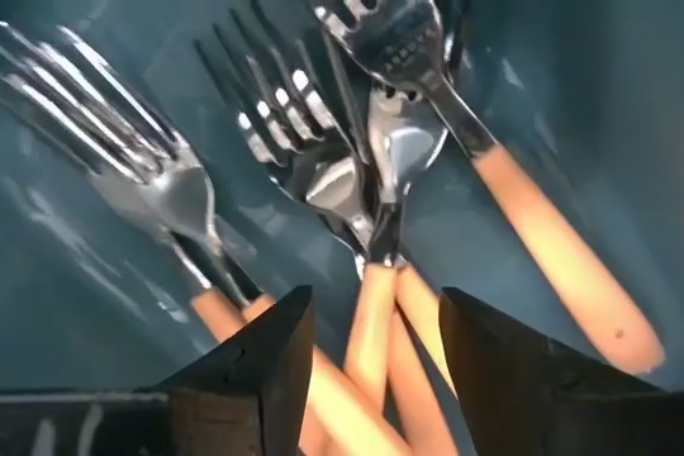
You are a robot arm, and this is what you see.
To swap the orange handle at (599,304) and the fork at (65,94), which way should someone at the camera slide the fork at (65,94), left or right?
Answer: Right.
If this picture were rotated 90 degrees counterclockwise, which of the orange handle at (599,304) or the fork at (65,94) would be further left?
Answer: The fork.
Is the fork at (65,94) the wrong answer to 'which is more to the right in this image, the fork at (65,94) or the orange handle at (599,304)?'
Answer: Yes.
